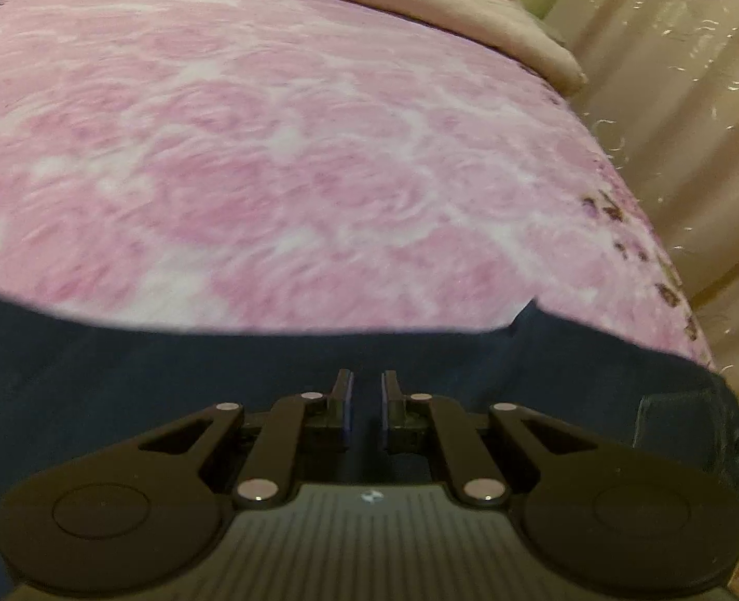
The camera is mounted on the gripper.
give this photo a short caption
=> gripper above dark blue fabric on a pink floral bed
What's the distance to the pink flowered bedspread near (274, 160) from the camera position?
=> Roughly 31.6cm.
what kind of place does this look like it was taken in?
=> it looks like a bedroom, with the gripper over a bed and a shiny beige curtain off to the right.
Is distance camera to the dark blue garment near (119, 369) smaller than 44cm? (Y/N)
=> Y
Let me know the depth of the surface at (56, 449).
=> Its depth is about 13.8cm.
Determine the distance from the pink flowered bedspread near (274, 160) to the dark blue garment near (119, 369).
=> 21.8cm
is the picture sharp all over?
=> no, it's a bit soft and smeary, especially across the upper part of the photo.
